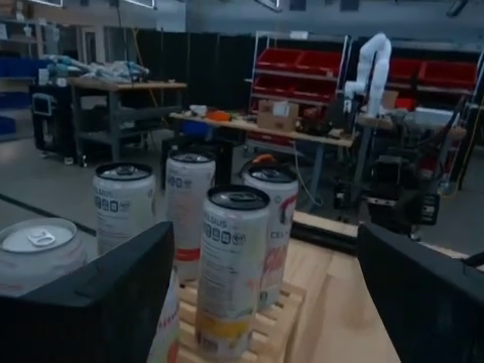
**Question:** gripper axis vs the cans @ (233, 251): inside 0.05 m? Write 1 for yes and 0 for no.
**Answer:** 0

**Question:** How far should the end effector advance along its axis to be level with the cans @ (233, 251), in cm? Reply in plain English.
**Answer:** The forward offset of the cans @ (233, 251) from the gripper's fingertips along the approach axis is 12.8 cm.

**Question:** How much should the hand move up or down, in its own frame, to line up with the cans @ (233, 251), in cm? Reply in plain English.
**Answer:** The gripper's vertical error to the cans @ (233, 251), expressed in its own frame, is 8.2 cm down.

